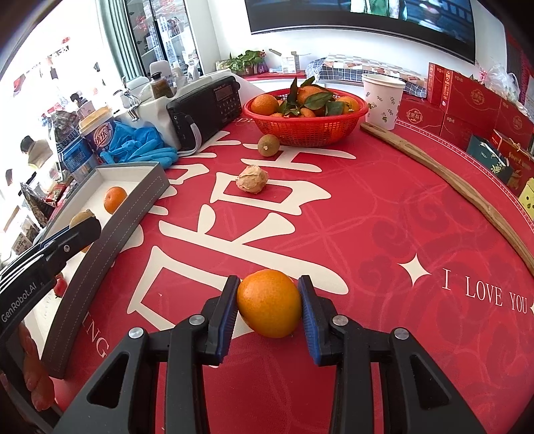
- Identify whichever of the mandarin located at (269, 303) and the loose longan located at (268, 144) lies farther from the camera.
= loose longan
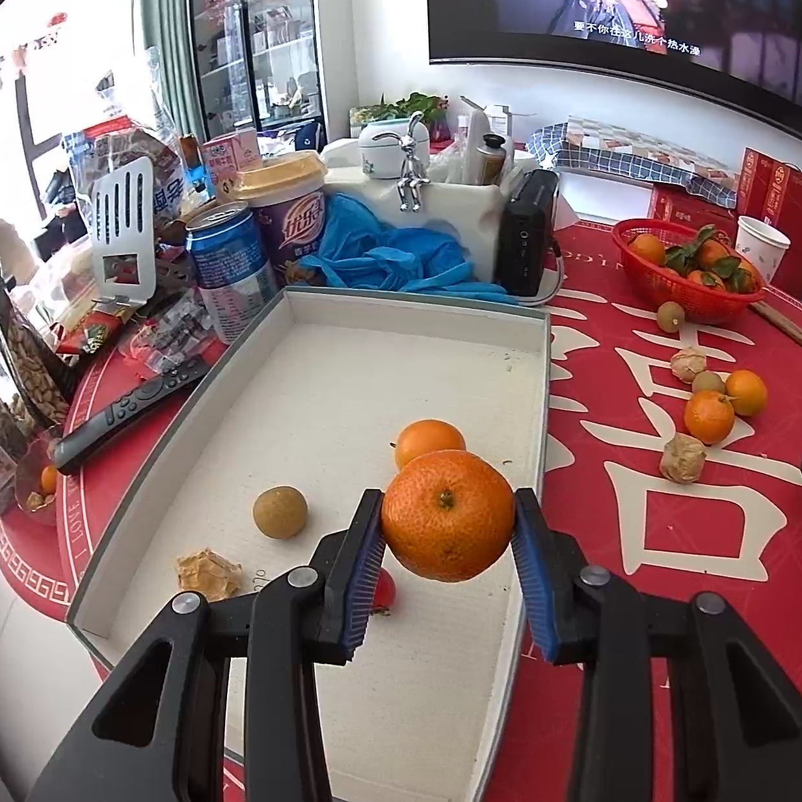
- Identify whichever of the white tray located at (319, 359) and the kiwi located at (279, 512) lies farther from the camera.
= white tray
